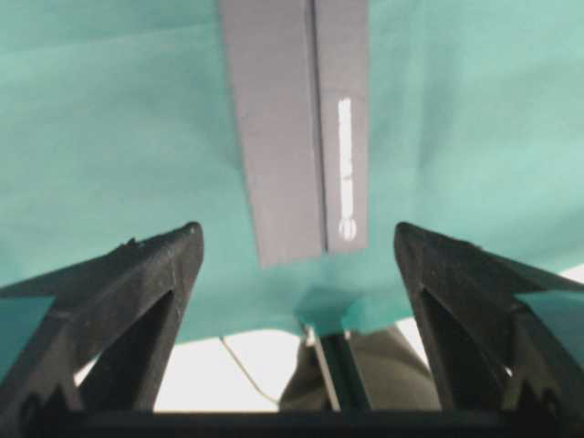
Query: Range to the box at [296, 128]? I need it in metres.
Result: 0.243 m
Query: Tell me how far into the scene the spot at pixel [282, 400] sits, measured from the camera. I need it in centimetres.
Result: 48.8 cm
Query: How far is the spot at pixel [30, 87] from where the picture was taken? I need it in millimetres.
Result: 298 mm
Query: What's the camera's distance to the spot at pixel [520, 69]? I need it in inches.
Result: 13.6 in
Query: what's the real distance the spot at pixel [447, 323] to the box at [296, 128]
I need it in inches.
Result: 5.1 in
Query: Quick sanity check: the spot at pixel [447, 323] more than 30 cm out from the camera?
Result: No
